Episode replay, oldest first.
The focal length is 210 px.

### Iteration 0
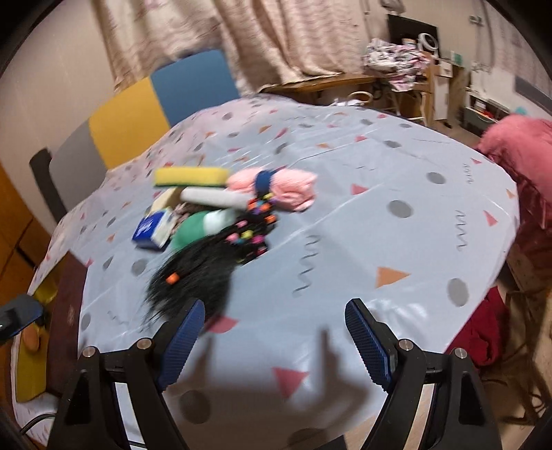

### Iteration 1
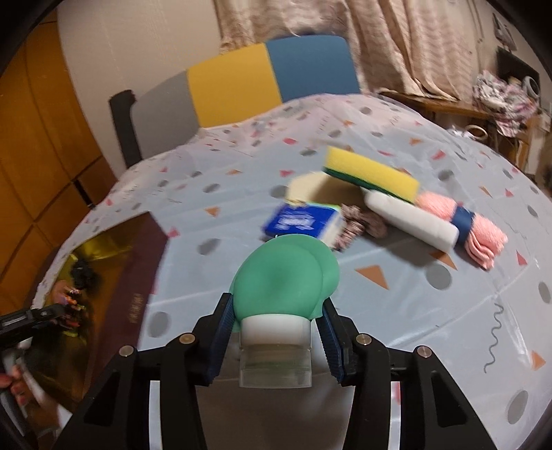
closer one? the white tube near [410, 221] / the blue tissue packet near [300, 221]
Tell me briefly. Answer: The white tube is nearer.
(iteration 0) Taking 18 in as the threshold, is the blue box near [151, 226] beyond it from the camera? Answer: No
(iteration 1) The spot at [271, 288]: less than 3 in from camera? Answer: No
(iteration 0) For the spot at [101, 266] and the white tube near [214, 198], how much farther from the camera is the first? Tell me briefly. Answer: Around 1.8 in deeper.
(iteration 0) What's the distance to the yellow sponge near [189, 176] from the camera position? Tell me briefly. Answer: Around 10.4 in.
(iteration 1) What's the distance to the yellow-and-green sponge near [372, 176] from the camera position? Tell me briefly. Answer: Roughly 7.4 in.
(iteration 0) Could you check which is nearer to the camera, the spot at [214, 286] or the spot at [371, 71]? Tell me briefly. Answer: The spot at [214, 286] is the nearer one.
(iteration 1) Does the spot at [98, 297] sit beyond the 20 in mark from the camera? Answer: No
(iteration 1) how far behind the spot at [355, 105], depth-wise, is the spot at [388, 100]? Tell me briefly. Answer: 6.4 in farther.
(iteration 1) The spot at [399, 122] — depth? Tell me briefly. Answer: That's 15.4 in.
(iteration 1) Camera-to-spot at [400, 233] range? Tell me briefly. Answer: Estimated at 8.2 in.
